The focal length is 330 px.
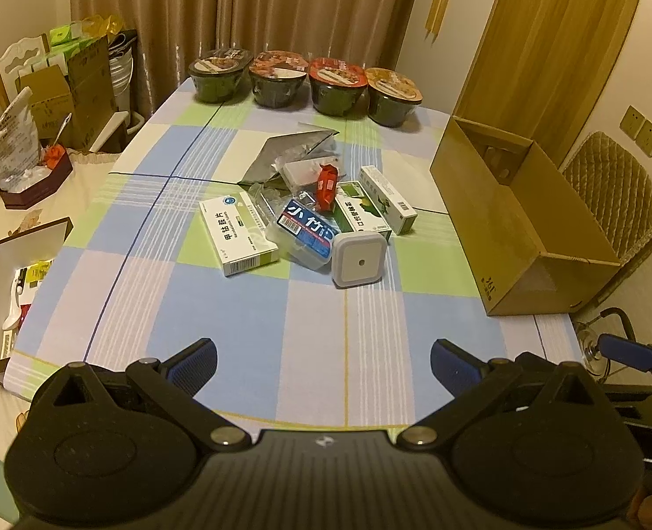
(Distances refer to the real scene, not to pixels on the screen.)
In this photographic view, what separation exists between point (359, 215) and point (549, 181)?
0.400 metres

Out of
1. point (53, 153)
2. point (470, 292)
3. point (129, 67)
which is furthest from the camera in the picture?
point (129, 67)

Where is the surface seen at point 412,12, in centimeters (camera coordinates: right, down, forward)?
(39.8, -116.2, 114.2)

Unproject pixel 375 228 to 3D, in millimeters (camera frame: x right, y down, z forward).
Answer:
(66, -50, 437)

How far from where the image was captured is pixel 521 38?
24.21 inches

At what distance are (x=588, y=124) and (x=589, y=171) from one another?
0.694ft

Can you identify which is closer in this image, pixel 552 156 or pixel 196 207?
pixel 196 207

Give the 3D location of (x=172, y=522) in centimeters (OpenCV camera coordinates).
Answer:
(-2.4, 4.0, 3.5)

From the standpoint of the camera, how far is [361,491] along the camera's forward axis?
0.150ft

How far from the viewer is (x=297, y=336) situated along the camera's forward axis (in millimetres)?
352

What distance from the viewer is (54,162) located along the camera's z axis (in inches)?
29.79

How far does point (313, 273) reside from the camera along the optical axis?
1.349ft

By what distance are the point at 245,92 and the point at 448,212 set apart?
55.0 centimetres

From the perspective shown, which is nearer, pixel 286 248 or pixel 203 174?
pixel 286 248

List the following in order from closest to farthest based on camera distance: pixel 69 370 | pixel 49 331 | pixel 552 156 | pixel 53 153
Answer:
1. pixel 69 370
2. pixel 49 331
3. pixel 53 153
4. pixel 552 156

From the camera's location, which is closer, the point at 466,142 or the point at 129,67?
the point at 466,142

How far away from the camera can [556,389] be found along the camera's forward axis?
0.067 m

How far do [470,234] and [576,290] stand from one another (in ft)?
0.630

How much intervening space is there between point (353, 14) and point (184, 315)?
1.564m

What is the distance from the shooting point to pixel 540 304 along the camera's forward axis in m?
0.401

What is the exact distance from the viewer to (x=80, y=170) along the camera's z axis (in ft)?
2.736

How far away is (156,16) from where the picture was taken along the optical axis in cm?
112.1

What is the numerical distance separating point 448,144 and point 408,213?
0.186 metres
